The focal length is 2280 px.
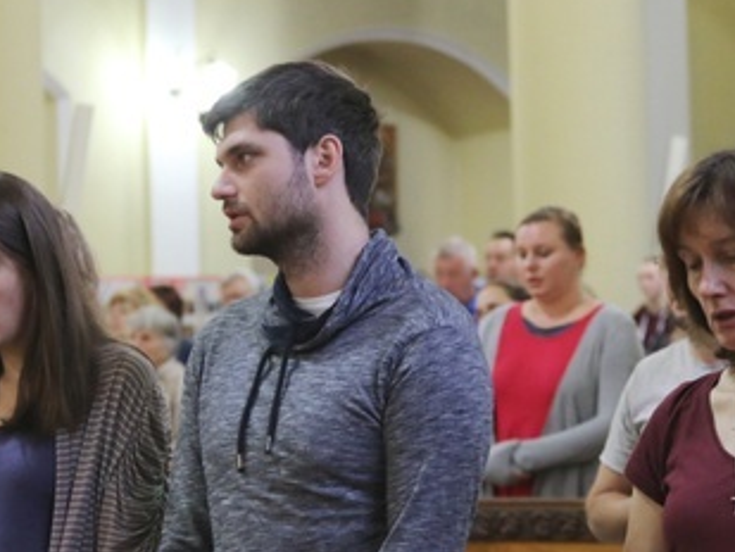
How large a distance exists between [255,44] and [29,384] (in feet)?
37.4

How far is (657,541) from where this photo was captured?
262cm

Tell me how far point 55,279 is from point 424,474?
705mm

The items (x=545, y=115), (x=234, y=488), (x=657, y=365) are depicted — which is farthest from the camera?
(x=545, y=115)

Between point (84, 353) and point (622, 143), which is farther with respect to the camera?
point (622, 143)

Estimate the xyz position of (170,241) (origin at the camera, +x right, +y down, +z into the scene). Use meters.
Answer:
(-1.19, -0.21, 13.71)

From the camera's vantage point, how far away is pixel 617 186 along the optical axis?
30.5ft

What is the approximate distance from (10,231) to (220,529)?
589 millimetres

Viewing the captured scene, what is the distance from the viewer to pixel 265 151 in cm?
263

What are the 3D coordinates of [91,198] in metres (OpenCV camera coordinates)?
(-1.64, -0.46, 13.46)

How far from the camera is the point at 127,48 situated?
538 inches

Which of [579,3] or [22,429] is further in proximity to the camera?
[579,3]

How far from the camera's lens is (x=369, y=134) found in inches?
108

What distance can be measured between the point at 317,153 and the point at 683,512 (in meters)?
0.59

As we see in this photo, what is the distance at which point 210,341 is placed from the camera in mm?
2757

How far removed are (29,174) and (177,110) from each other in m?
6.52

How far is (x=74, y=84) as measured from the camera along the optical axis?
13.4 meters

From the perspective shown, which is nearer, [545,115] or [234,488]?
[234,488]

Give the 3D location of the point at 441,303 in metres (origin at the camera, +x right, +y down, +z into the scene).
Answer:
(0.08, 0.03, 2.66)

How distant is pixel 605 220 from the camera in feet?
30.5

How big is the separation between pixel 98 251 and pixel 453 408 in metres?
10.7

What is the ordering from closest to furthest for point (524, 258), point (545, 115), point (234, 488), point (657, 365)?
point (234, 488) < point (657, 365) < point (524, 258) < point (545, 115)

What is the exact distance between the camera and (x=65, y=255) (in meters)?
3.03
